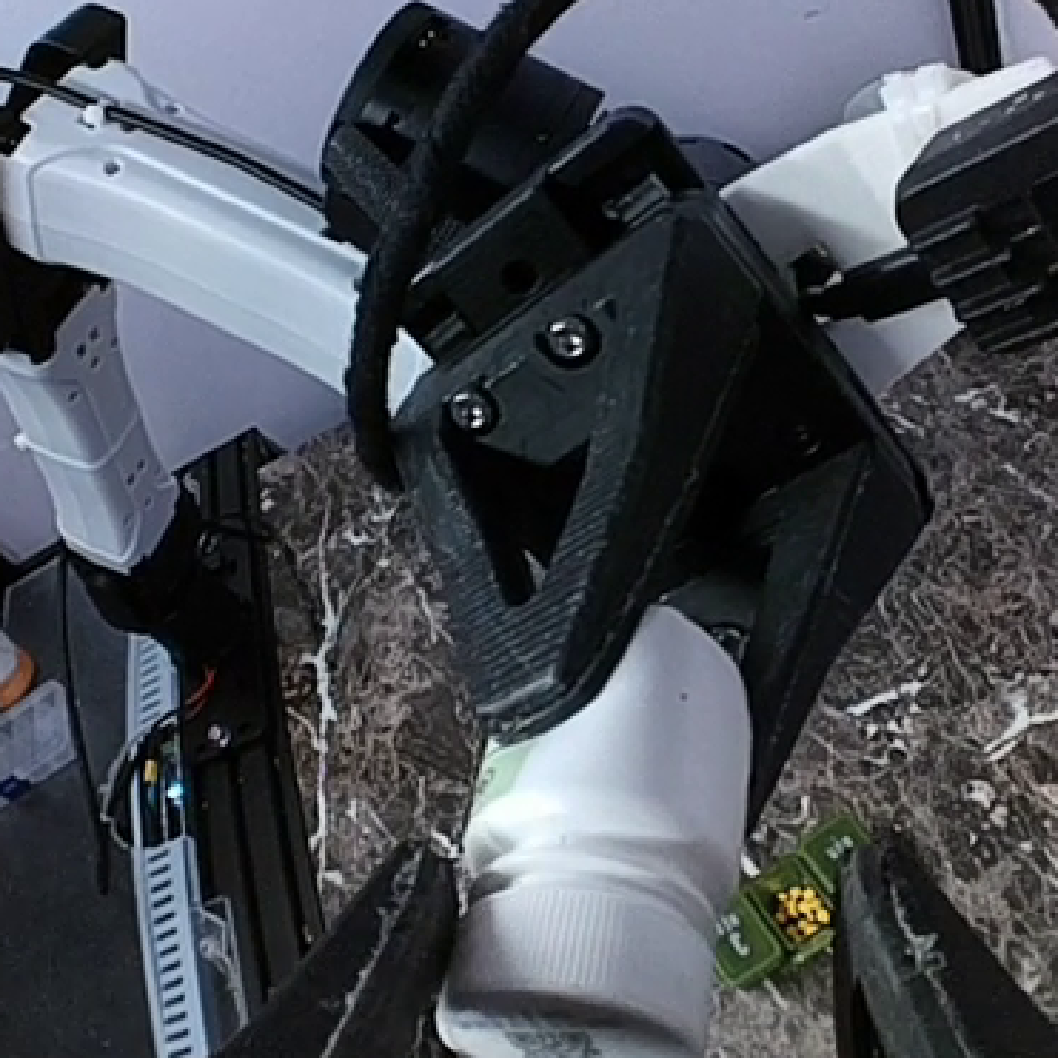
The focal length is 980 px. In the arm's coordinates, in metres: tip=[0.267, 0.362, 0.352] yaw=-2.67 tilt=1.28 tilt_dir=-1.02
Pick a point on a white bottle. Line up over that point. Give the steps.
White bottle: at (603, 836)
Going straight down, the gripper lands at: (646, 886)
Gap right in the picture ≈ 0.000 m
Gap up in the picture ≈ 0.001 m
Picture right, in the arm's axes = (cos(yaw), sin(yaw)) = (cos(-2.67), sin(-2.67)) = (-0.891, -0.454)
Picture up, in the arm's axes = (-sin(yaw), cos(yaw)) = (0.454, -0.891)
Move = gap right × picture right + gap up × picture up = 0.000 × (-0.891, -0.454) + 0.001 × (0.454, -0.891) = (0.000, -0.001) m
Goal = tip + move = (0.267, 0.362) + (0.000, -0.001) = (0.267, 0.361) m
Distance to move = √(0.000² + (-0.001)²) = 0.001 m
Lined up to begin with (within 0.02 m)? 0.001 < 0.02, so yes
